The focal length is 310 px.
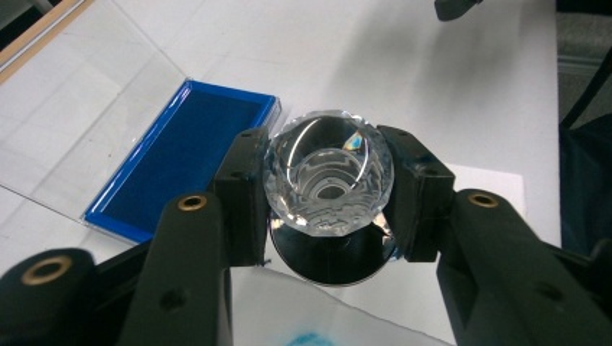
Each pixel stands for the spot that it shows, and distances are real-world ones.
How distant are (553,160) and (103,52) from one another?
16.23 inches

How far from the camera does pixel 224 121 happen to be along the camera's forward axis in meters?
0.234

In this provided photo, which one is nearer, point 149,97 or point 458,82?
point 458,82

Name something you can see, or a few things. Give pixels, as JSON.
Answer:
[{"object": "round stamp", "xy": [328, 173]}]

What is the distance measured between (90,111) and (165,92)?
0.233 ft

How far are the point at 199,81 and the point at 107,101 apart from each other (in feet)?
0.291

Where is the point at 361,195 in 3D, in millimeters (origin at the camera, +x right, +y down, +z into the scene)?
(14, 5, 78)

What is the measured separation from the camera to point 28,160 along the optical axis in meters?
0.261

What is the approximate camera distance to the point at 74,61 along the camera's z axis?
32.7 centimetres

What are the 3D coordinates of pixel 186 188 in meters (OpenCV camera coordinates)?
(-0.079, 0.010, 0.208)

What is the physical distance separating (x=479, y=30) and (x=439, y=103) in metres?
0.093

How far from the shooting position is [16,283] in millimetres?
51

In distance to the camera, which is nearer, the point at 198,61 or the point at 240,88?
the point at 240,88

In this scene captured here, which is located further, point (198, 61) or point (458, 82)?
point (198, 61)

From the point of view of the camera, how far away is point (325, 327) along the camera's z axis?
0.549 feet

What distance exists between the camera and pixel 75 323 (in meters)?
0.050

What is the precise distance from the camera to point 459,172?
0.667 ft

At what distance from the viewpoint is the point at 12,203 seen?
239mm
